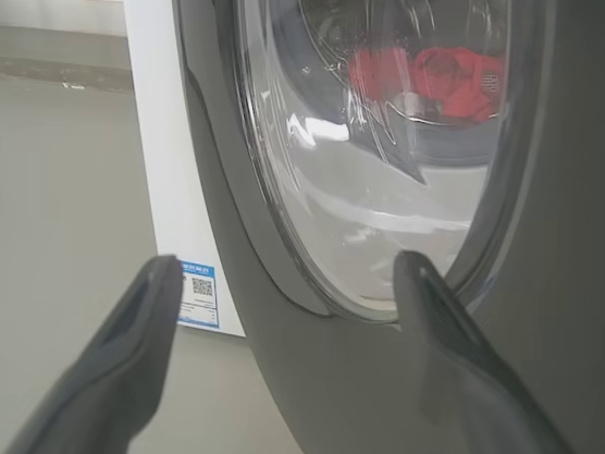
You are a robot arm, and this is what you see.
**Check whether the point at <172, 144> lies at a greater depth than the point at <27, 320>. Answer in JSON.**
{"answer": false}

**Check whether the point at <123, 192> lies at a greater depth than the point at <270, 450>. Answer in JSON.**
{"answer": true}

**Check whether the point at <4, 352> lies at a greater depth than the point at <79, 268>. Answer in JSON.**
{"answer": false}

**Let me know the depth of the point at <68, 268>. (in centimeters) Roughly is fine. Answer in JSON.**
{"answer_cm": 77}

**how far away is the point at <27, 320> from the point at <4, 352>
(in centimeters) Roughly is fine. Answer in JSON.**
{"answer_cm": 5}

